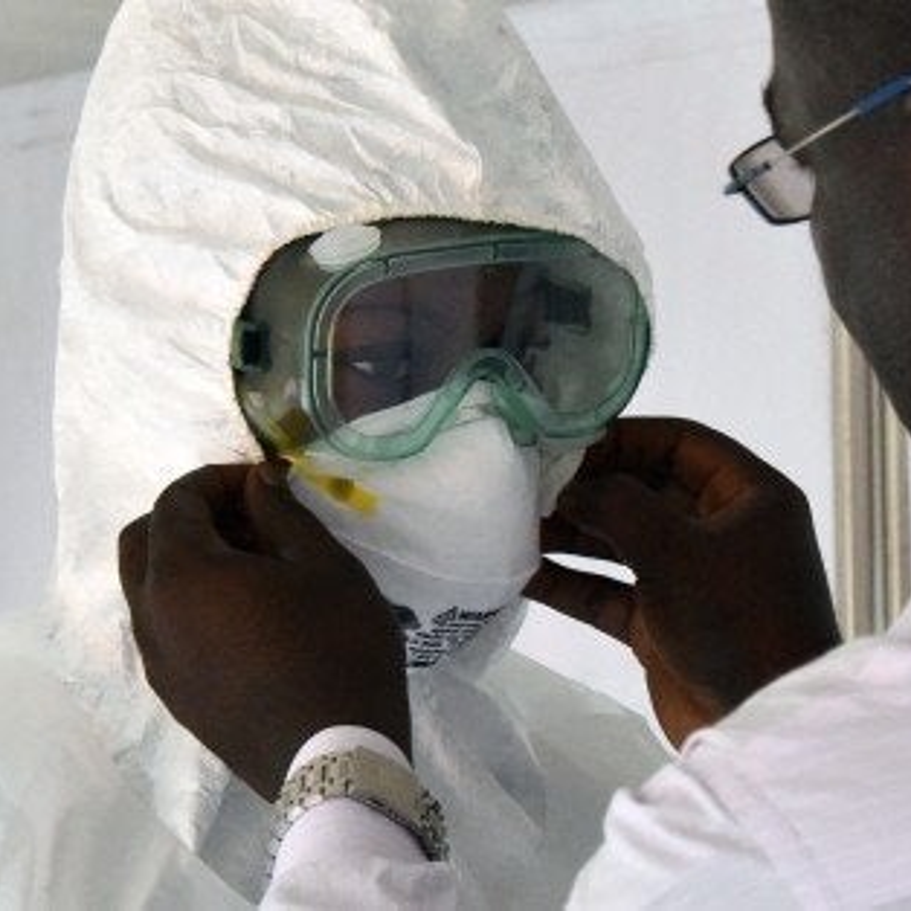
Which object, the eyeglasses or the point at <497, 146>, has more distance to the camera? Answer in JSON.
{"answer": "point at <497, 146>"}
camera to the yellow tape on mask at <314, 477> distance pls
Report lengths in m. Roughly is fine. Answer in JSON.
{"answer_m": 1.5}
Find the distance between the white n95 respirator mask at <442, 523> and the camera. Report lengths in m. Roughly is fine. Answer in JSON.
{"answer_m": 1.5}
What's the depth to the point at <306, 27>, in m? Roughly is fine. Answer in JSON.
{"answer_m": 1.5}
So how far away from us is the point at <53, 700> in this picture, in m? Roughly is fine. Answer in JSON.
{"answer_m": 1.5}
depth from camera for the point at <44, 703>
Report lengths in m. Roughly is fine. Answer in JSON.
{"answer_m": 1.5}
